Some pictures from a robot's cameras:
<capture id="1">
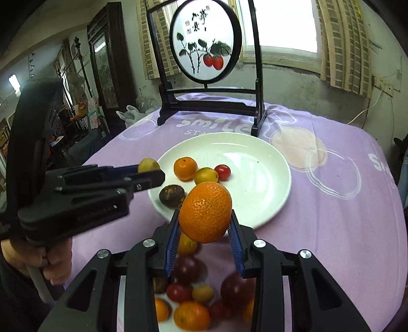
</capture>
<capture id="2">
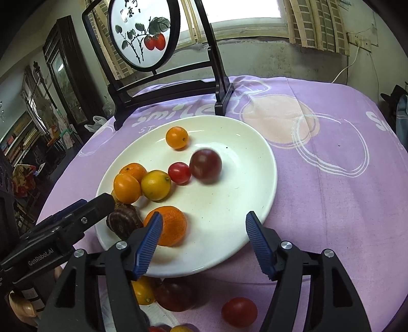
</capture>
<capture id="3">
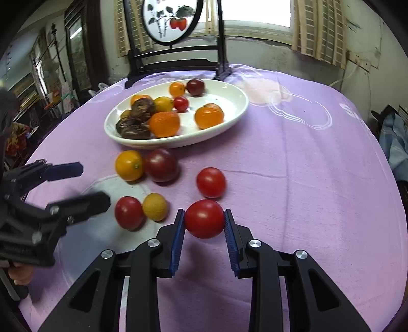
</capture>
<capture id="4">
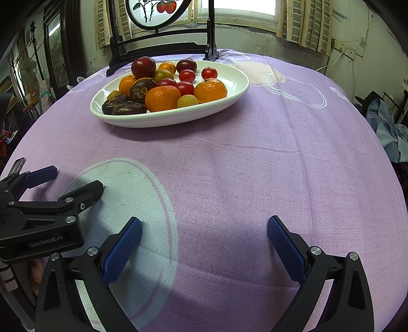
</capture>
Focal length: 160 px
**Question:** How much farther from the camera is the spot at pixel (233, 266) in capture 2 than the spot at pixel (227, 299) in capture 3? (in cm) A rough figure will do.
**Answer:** 4

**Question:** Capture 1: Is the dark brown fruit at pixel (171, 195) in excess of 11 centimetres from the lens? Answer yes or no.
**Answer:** Yes.

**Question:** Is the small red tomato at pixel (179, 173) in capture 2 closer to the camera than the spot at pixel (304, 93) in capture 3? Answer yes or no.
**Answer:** Yes.

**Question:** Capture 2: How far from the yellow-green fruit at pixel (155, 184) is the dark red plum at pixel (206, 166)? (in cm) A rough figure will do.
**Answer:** 6

